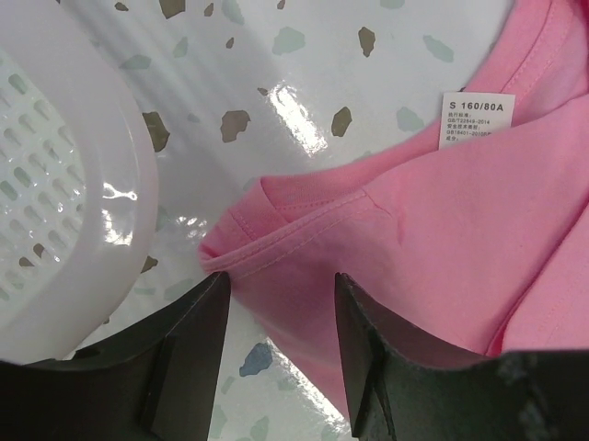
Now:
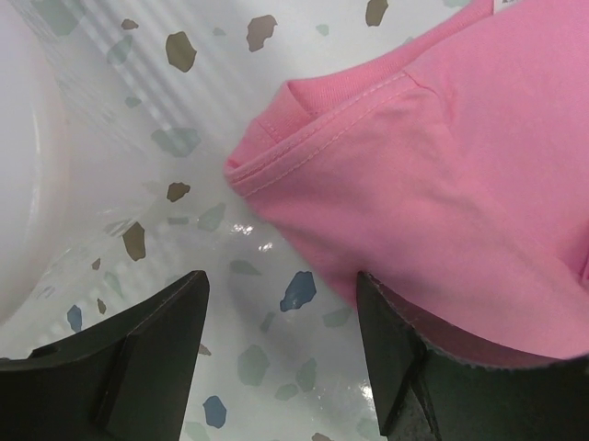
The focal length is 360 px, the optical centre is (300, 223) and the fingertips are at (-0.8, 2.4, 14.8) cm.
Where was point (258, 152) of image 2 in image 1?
[231, 245]
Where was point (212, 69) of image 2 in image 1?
[184, 152]
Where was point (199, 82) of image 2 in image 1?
[171, 163]
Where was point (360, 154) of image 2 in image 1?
[324, 259]
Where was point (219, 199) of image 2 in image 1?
[187, 275]
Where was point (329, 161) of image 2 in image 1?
[297, 262]
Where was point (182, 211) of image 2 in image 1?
[149, 283]
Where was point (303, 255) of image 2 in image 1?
[263, 330]
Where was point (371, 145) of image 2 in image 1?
[334, 252]
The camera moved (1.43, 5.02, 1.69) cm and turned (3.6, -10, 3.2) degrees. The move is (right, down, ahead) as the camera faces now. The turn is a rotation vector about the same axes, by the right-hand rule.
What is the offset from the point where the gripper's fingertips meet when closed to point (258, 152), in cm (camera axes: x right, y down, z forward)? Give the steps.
In image 1: (231, 245)
Lens distortion: small
Without the rotation = (231, 245) rotated by (-3.6, 10, -3.2) degrees = (296, 269)
Disparity in y = 269 − 152 = 117 px
Pixels from centre = 269 − 223 = 46 px
Depth = (focal length × move down − pixels from centre × move ahead) / disparity = (360 × 5.02 − 46 × 1.69) / 117 = (1807.2 − 77.74) / 117 = 1729.46 / 117 = 14.8 cm
Right of the camera = (x − centre x) × depth / focal length = (258 − 300) × 14.8 / 360 = -1.7 cm
Down from the camera = (y − centre y) × depth / focal length = (152 − 223) × 14.8 / 360 = -2.9 cm
From the fingertips = (right, down, depth) − fingertips = (-1.7, -2.9, 14.8) − (-0.8, 2.4, 14.8) = (-0.9, -5.3, 0.0) cm
Would closing now pinch that exact spot? no
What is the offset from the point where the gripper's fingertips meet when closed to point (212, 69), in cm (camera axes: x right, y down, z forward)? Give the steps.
In image 1: (184, 152)
Lens distortion: small
Without the rotation = (184, 152) rotated by (-3.6, 10, -3.2) degrees = (248, 182)
Disparity in y = 182 − 69 = 113 px
Pixels from centre = 182 − 223 = -41 px
Depth = (focal length × move down − pixels from centre × move ahead) / disparity = (360 × 5.02 − (-41) × 1.69) / 113 = (1807.2 − (-69.29)) / 113 = 1876.49 / 113 = 16.6 cm
Right of the camera = (x − centre x) × depth / focal length = (212 − 300) × 16.6 / 360 = -4.1 cm
Down from the camera = (y − centre y) × depth / focal length = (69 − 223) × 16.6 / 360 = -7.1 cm
From the fingertips = (right, down, depth) − fingertips = (-4.1, -7.1, 16.6) − (-0.8, 2.4, 14.8) = (-3.3, -9.5, 1.8) cm
Would closing now pinch that exact spot? no
